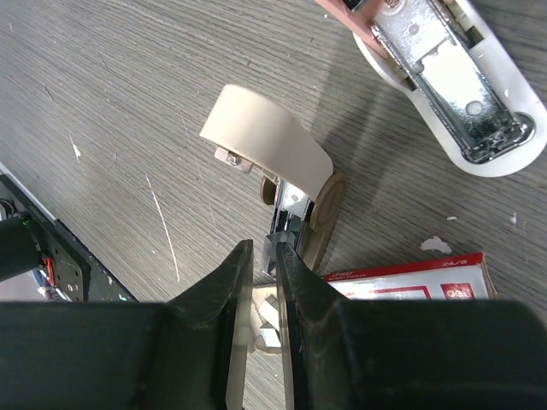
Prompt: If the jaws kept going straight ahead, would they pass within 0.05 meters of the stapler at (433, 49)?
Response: No.

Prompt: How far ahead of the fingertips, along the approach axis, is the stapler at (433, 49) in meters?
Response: 0.013

